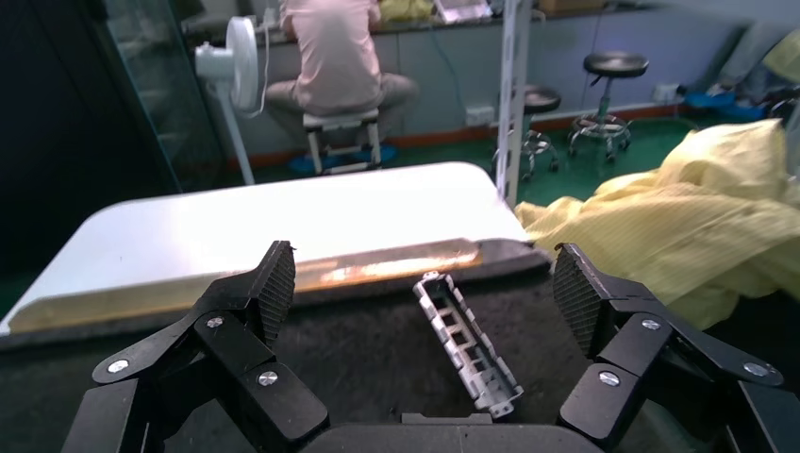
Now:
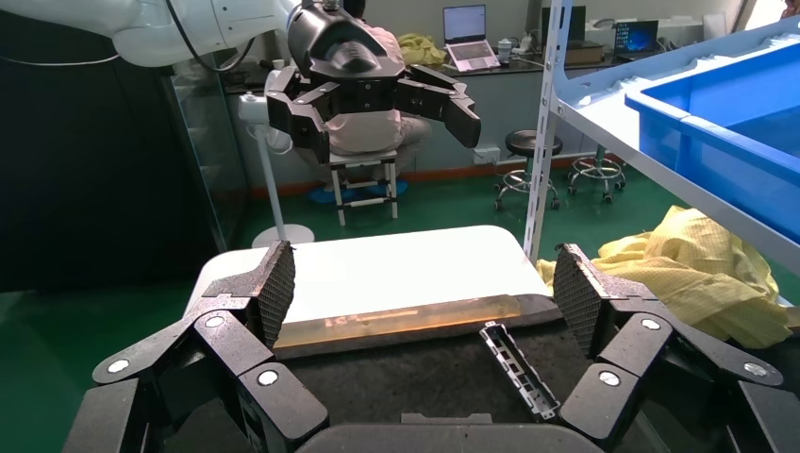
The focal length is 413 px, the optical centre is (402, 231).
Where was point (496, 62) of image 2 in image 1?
[488, 11]
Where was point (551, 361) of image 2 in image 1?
[518, 327]
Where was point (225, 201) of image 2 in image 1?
[192, 170]
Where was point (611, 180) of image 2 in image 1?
[615, 139]
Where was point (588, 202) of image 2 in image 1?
[590, 164]
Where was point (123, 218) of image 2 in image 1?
[72, 189]
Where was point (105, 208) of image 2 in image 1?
[50, 177]
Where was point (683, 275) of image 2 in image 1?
[710, 204]
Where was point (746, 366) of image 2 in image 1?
on the gripper
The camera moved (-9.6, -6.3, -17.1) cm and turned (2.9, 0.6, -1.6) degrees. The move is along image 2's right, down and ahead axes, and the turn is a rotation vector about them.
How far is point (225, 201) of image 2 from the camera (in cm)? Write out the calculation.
Same point in image 1: (192, 170)
Lens distortion: small
With the camera's turn undone = (192, 170) rotated by (-2.9, -0.6, 1.6) degrees = (189, 185)
Disparity in x = 189 - 225 = -36 px
Pixels from centre = 189 - 402 = -213 px
Depth = (focal length × move right - pixels from centre × move ahead) / disparity = (413 × (-9.6) - (-213) × (-17.1)) / (-36) = (-3964.8 - 3642.3) / (-36) = -7607.1 / (-36) = 211.3 cm
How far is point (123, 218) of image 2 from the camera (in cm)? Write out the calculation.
Same point in image 1: (72, 189)
Lens distortion: small
With the camera's turn undone = (72, 189) rotated by (-2.9, -0.6, 1.6) degrees = (67, 200)
Disparity in x = 67 - 123 = -56 px
Pixels from centre = 67 - 402 = -335 px
Depth = (focal length × move right - pixels from centre × move ahead) / disparity = (413 × (-9.6) - (-335) × (-17.1)) / (-56) = (-3964.8 - 5728.5) / (-56) = -9693.3 / (-56) = 173.1 cm
